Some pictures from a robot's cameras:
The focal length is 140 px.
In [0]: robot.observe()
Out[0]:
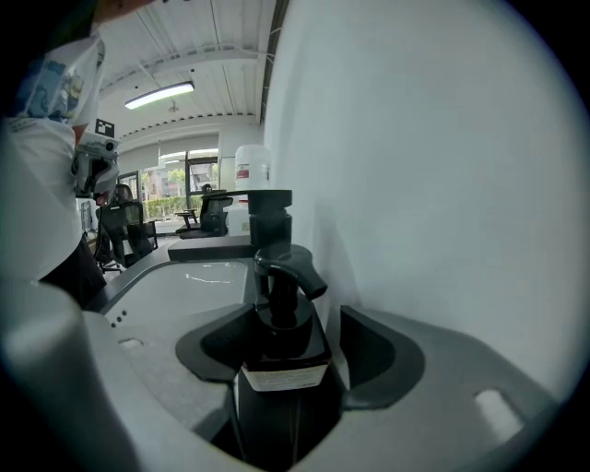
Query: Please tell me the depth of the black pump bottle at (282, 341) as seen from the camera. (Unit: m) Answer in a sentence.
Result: The estimated depth of the black pump bottle at (282, 341) from the camera is 0.09 meters.
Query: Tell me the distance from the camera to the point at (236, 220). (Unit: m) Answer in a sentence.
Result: Measured from the camera, the point at (236, 220) is 0.98 meters away.
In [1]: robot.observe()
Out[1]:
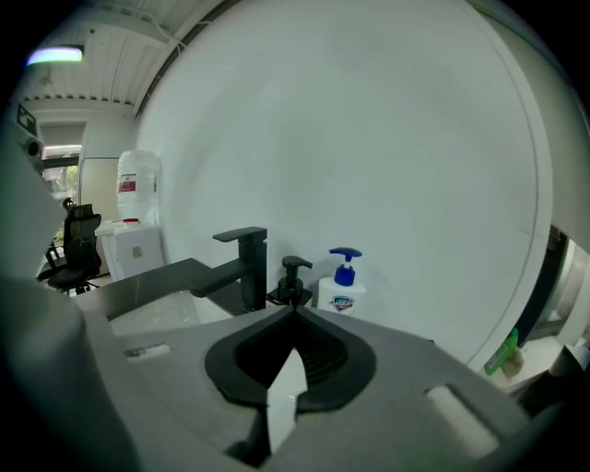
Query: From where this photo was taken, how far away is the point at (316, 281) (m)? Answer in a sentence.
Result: Measured from the camera, the point at (316, 281) is 0.29 meters away.
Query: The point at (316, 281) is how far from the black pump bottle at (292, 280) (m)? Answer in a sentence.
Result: As the crow flies, the black pump bottle at (292, 280) to the point at (316, 281) is 0.08 meters.
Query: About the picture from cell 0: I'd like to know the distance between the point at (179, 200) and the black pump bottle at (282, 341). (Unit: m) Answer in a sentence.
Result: Taking depth into account, the point at (179, 200) and the black pump bottle at (282, 341) are 4.47 meters apart.
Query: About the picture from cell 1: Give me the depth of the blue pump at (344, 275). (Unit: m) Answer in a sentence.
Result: In camera coordinates, the blue pump at (344, 275) has a depth of 0.20 meters.
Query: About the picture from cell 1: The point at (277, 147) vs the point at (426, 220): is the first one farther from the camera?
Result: Yes
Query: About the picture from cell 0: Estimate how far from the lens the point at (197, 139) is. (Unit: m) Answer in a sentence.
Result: The z-distance from the camera to the point at (197, 139) is 2.76 meters.
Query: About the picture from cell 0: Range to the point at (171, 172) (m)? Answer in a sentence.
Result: Seen from the camera, the point at (171, 172) lies at a depth of 2.90 meters.
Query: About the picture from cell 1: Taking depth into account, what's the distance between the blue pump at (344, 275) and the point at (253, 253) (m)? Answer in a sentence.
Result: Taking depth into account, the blue pump at (344, 275) and the point at (253, 253) are 0.16 meters apart.
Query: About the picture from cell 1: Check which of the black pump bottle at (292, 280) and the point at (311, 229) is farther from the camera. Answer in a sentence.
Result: Of the black pump bottle at (292, 280) and the point at (311, 229), the one with the larger depth is the point at (311, 229).
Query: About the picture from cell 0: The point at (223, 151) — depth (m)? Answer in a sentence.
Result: The distance between the lens and the point at (223, 151) is 2.75 meters.
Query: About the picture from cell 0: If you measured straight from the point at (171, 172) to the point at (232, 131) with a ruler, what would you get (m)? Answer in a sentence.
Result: The direct distance between the point at (171, 172) and the point at (232, 131) works out to 2.07 meters.
